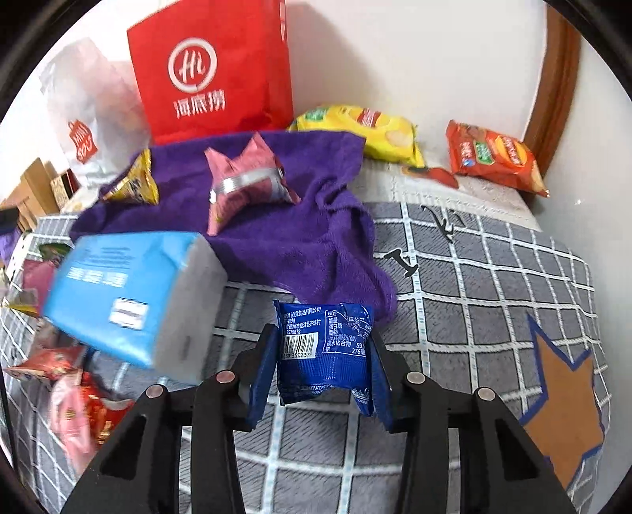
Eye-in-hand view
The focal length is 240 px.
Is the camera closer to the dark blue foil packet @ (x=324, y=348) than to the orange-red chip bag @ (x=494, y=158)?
Yes.
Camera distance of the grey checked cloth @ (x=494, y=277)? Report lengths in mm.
175
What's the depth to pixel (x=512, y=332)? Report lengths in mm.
143
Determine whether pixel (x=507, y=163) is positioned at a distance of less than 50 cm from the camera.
Yes.
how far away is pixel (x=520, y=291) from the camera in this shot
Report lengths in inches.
6.5
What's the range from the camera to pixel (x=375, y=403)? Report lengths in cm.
8.1
